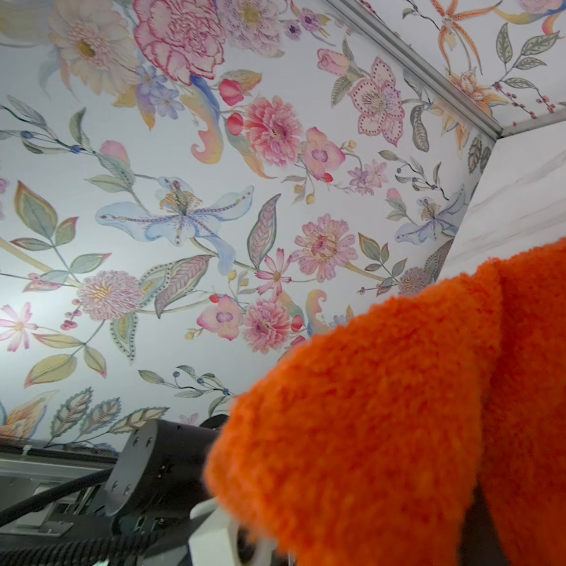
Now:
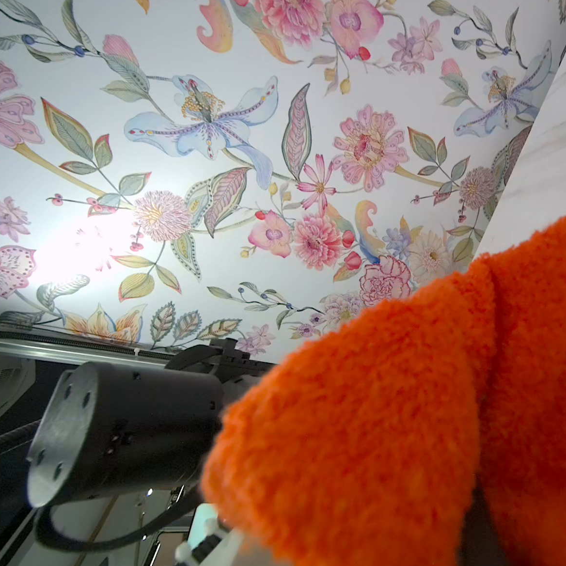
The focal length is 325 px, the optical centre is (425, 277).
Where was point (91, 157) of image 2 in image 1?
[51, 235]
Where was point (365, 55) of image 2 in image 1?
[328, 179]
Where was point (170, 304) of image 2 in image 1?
[88, 390]
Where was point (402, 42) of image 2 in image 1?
[358, 173]
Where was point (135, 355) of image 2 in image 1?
[22, 454]
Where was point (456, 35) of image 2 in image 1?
[398, 173]
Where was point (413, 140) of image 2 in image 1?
[362, 243]
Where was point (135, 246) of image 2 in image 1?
[67, 324]
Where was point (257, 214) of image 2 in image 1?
[211, 297]
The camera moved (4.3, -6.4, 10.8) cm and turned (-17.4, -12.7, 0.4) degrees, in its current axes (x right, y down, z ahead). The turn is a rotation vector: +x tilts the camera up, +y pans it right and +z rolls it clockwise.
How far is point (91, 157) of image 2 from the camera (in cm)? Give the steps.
Match in image 1: (51, 235)
Lens distortion: small, but non-square pixels can throw off triangulation
Depth ~ 56.6 cm
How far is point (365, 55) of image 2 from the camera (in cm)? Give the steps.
Match in image 1: (328, 179)
Lens distortion: small, but non-square pixels can throw off triangulation
Depth ~ 59.6 cm
